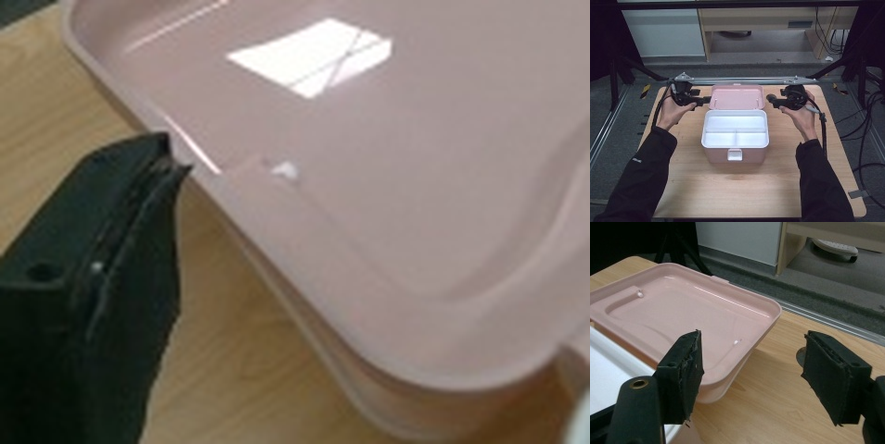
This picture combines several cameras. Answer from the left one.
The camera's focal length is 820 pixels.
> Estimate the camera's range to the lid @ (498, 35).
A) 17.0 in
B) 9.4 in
B)
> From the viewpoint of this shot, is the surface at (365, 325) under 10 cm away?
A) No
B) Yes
A)
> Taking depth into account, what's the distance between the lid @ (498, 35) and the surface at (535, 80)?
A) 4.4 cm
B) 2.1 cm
B)
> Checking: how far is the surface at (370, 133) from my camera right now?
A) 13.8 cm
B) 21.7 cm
B)
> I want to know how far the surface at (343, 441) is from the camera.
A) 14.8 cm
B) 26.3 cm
B)
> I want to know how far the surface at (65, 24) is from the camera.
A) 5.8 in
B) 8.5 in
B)
